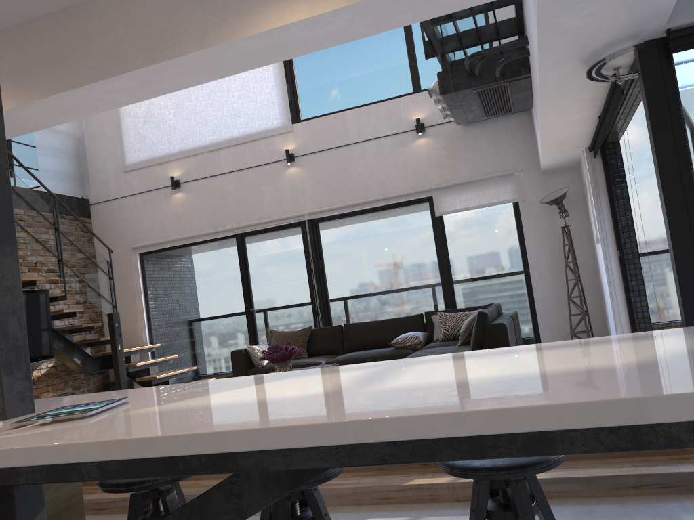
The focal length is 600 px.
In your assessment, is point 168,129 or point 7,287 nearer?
point 7,287

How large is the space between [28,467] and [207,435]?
0.38m

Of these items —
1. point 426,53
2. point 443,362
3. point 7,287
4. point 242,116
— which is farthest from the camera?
point 242,116

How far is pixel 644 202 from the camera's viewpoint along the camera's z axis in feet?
131

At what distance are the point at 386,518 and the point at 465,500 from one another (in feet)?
1.38

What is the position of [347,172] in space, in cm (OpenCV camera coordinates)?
(0, -121, 748)

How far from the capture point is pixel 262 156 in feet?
25.7

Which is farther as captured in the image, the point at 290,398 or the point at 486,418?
the point at 290,398

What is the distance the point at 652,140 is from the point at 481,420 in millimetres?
2904

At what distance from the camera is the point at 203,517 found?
1.37 m

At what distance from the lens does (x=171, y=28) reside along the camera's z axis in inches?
118

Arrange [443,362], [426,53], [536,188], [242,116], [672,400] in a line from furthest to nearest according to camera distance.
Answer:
1. [242,116]
2. [536,188]
3. [426,53]
4. [443,362]
5. [672,400]

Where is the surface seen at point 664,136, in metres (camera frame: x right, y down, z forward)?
(1.67, -0.70, 3.16)

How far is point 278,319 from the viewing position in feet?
25.7

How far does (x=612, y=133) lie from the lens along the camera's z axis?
17.2 feet

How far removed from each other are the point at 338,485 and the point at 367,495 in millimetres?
182

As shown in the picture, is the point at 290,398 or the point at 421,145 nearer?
the point at 290,398

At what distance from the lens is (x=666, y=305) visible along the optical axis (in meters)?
7.34

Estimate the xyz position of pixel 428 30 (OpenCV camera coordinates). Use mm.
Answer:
(600, -1752, 4412)

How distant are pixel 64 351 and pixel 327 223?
3547 mm

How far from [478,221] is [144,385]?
4710 mm

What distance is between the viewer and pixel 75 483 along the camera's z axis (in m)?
2.00

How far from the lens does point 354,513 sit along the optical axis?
124 inches
